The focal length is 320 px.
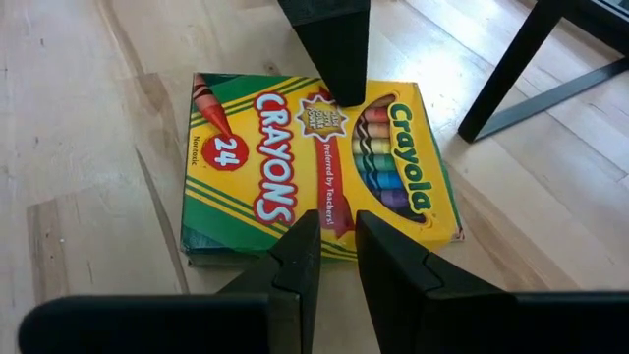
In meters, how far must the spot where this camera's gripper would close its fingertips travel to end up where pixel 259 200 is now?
0.030

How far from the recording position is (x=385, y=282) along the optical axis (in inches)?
3.10

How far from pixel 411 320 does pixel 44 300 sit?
117 mm

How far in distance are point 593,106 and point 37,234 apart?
308 millimetres

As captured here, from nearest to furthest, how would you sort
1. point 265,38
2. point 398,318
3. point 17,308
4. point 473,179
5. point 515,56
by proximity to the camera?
point 398,318 → point 17,308 → point 515,56 → point 473,179 → point 265,38

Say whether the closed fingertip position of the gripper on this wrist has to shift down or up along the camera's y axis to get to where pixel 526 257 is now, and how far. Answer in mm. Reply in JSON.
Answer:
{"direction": "down", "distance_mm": 19}

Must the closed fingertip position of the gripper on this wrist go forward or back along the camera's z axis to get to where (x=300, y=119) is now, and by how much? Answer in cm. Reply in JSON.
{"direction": "forward", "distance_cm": 2.0}

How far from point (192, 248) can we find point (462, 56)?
0.210m

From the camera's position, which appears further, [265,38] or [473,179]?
[265,38]

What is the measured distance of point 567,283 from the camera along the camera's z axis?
138 mm

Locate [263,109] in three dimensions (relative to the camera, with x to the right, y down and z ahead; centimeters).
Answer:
(-1.9, -2.6, 13.0)

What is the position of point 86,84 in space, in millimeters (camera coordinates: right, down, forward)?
(-111, -44, 157)

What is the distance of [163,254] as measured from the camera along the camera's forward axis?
11.9 cm

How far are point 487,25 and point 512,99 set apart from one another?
3.25 inches

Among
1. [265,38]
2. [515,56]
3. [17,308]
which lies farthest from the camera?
[265,38]

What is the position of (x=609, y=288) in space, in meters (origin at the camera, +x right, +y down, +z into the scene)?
(0.134, 0.052, 0.143)

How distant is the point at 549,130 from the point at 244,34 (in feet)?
0.634

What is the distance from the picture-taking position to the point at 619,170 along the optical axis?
7.14 inches

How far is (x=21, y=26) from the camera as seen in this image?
171mm

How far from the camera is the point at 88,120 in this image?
0.478ft

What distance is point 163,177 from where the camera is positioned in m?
0.136

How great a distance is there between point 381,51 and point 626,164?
158mm

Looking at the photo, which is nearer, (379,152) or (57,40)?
(379,152)

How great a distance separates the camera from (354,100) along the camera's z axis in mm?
136

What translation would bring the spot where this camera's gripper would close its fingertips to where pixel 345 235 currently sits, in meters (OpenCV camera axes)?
(0.001, 0.003, 0.000)

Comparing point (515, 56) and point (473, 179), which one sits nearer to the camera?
point (515, 56)

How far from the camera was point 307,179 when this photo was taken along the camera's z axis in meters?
0.118
